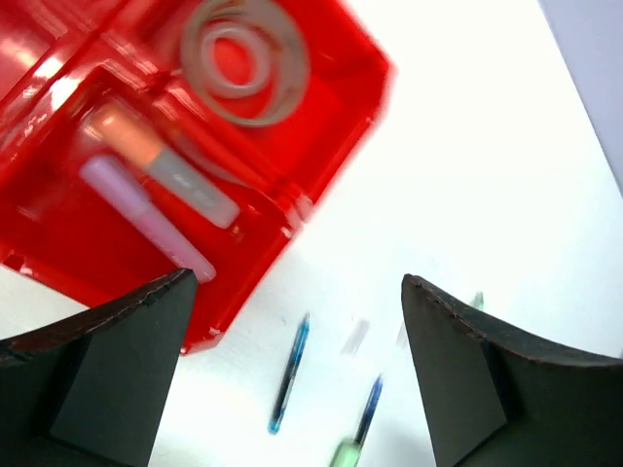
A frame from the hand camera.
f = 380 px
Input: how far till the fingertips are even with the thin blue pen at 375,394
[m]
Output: 0.055 meters along the approach axis.
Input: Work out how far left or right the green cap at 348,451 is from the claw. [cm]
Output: About 4.7 centimeters to the right.
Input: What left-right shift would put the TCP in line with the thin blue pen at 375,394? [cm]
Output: 7.8 centimeters to the right, more or less.
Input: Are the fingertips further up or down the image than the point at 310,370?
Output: The fingertips are further up in the image.
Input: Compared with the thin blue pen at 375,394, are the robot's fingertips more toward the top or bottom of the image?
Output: The robot's fingertips are nearer the top of the image than the thin blue pen at 375,394.
